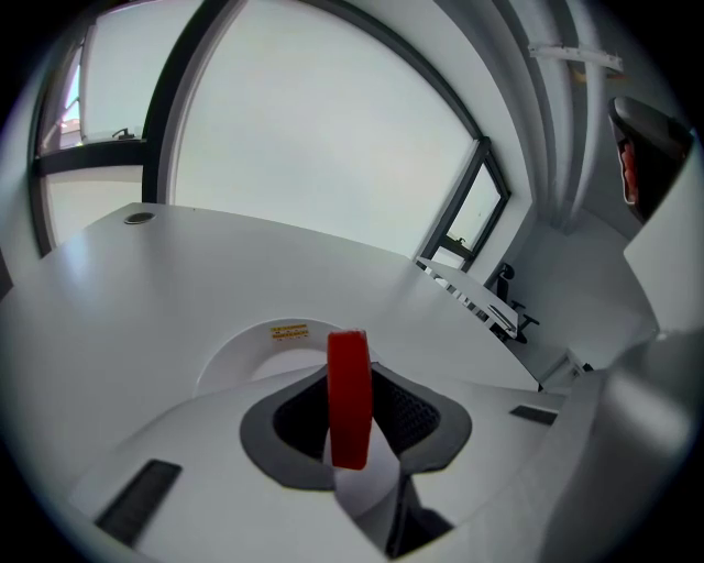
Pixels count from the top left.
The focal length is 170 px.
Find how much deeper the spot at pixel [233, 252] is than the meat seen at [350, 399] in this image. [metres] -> About 0.183 m.
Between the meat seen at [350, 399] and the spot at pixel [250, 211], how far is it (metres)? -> I get 0.813 m.
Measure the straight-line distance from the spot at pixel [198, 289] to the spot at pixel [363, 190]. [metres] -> Best guess: 0.838 m.
